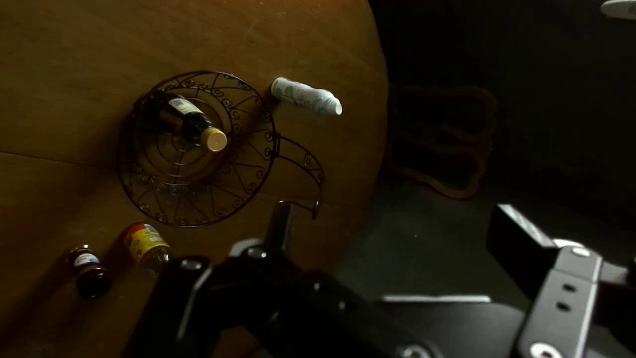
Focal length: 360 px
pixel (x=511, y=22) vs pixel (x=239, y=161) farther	pixel (x=511, y=22)
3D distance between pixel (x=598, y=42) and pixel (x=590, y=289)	49.5 inches
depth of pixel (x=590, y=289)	3.6 inches
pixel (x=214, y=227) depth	34.8 inches
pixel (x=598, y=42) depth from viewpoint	40.7 inches
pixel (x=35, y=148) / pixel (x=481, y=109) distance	55.2 inches
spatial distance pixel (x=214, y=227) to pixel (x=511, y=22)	43.5 inches
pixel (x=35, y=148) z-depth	23.0 inches
